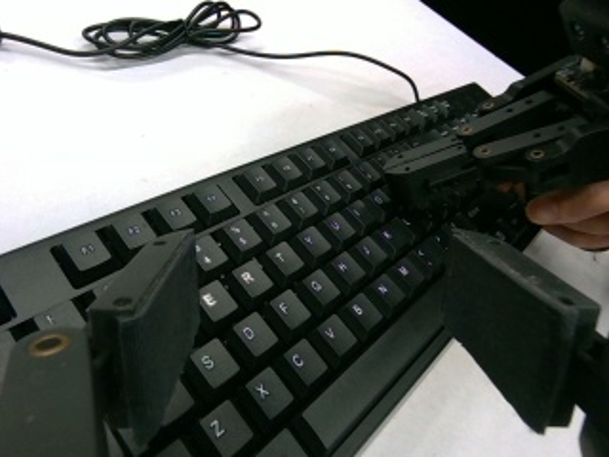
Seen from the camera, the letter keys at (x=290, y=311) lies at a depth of 6 inches.
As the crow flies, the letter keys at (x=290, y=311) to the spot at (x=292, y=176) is 3 inches.
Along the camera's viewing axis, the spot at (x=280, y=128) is 11 inches out.
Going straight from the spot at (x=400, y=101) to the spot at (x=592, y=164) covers 8 inches.
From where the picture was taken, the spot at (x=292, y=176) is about 8 inches away.
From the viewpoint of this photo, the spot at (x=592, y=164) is 7 inches away.
